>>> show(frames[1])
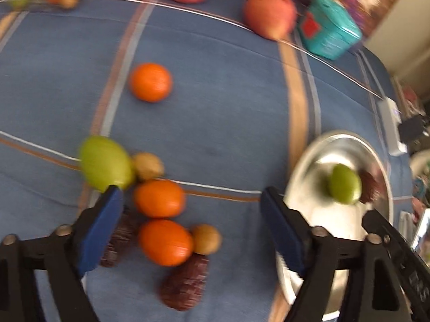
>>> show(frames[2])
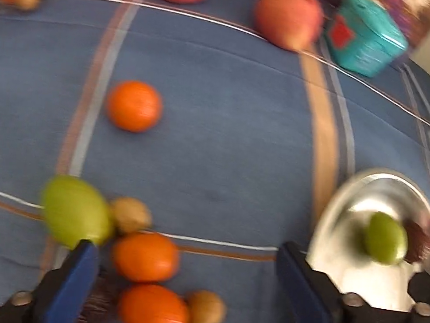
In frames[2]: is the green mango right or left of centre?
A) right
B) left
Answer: B) left
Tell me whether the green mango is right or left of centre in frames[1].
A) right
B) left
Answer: B) left
